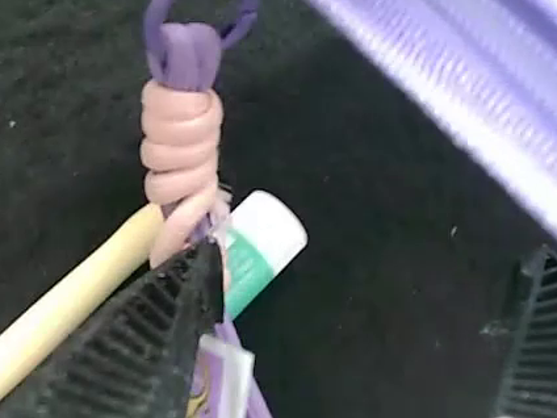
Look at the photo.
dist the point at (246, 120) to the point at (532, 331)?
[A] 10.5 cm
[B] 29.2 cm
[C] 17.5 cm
A

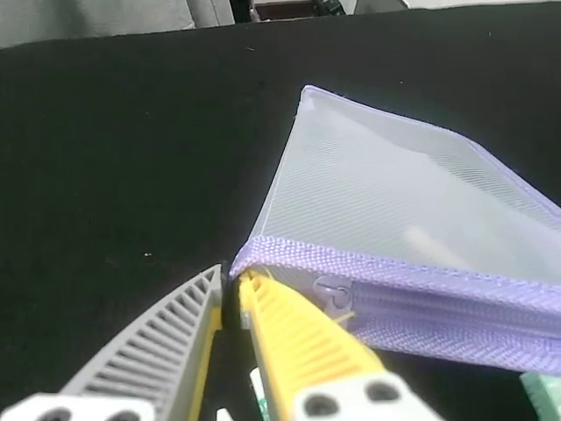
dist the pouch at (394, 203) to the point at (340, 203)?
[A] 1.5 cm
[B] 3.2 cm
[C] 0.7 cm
B

